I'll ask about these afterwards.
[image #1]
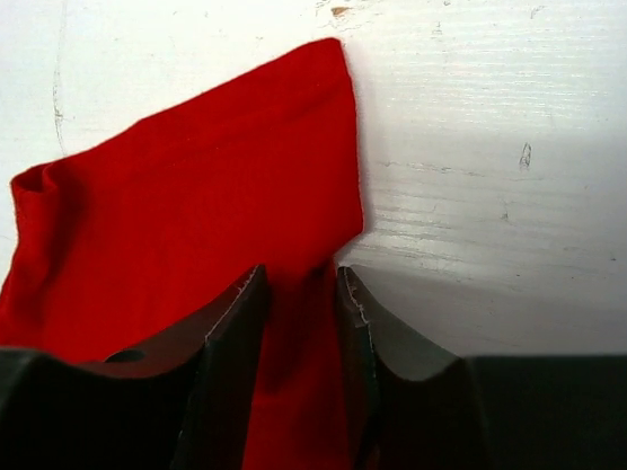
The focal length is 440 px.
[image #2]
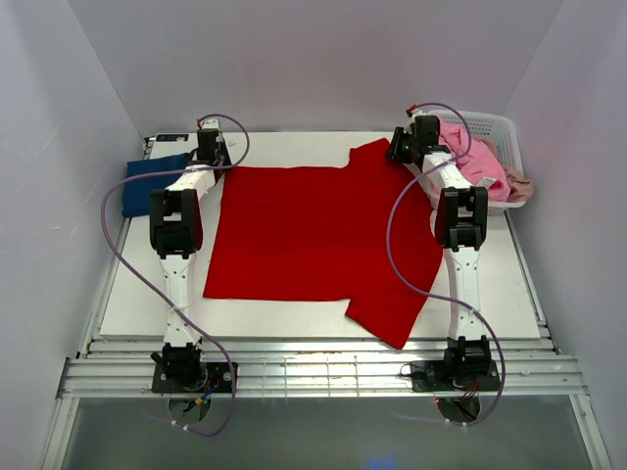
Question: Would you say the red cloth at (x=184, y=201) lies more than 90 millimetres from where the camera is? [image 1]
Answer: Yes

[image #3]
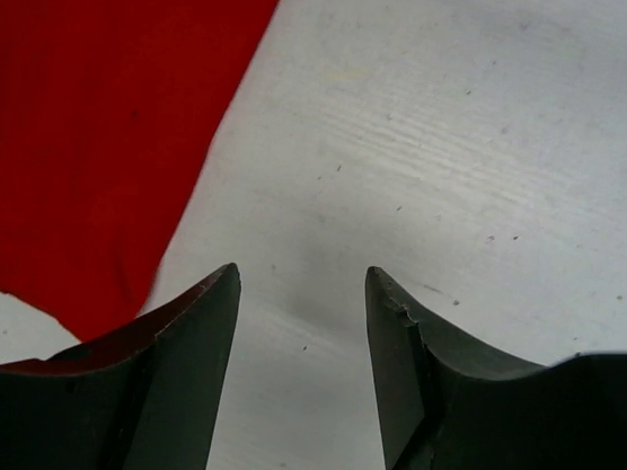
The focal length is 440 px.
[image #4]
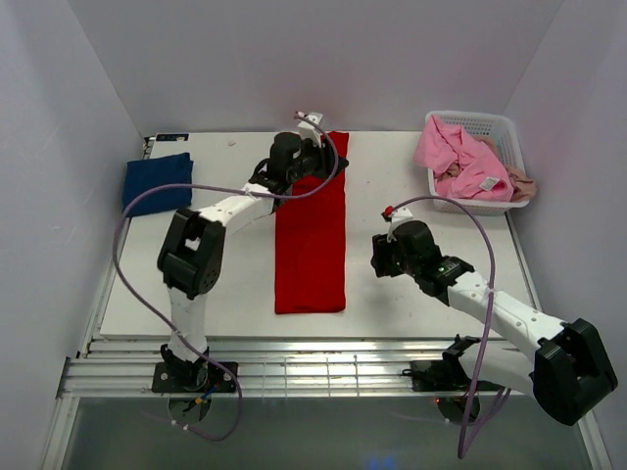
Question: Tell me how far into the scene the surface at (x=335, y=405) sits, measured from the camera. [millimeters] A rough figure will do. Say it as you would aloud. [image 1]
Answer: One hundred forty-six millimetres

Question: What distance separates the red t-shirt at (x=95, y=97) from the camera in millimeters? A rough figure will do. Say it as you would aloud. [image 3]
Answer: Two hundred twenty-seven millimetres

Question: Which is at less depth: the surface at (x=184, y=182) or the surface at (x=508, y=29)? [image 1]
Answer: The surface at (x=508, y=29)

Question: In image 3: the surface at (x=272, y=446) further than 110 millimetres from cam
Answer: Yes

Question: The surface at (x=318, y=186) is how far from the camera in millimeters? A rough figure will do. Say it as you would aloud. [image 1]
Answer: One hundred forty-six millimetres

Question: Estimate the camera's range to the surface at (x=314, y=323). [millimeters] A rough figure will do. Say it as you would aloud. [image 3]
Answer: Two hundred twenty-one millimetres

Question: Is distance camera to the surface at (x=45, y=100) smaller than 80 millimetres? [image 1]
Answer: No

